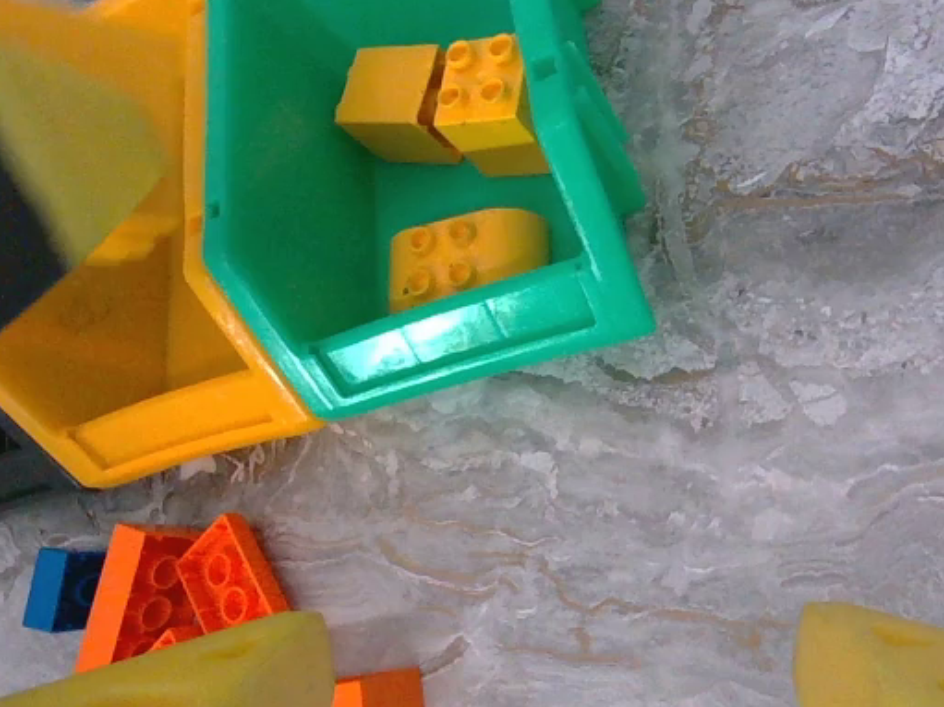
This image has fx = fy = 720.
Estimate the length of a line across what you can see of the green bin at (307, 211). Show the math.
Actual span ≈ 13.2 cm
Edges: (207, 172), (634, 172)
Span in pixels = 634 − 207 = 427 px
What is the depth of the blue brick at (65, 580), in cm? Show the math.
Actual span ≈ 3.2 cm
Edges: (54, 631), (72, 550)
Span in pixels = √((72 − 54)² + (631 − 550)²) = 83 px
Depth = focal length × actual span / span in pixels = 720 × 3.2 / 83 = 27.8 cm
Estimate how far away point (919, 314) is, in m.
0.204
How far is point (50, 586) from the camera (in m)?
0.287
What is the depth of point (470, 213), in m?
0.276
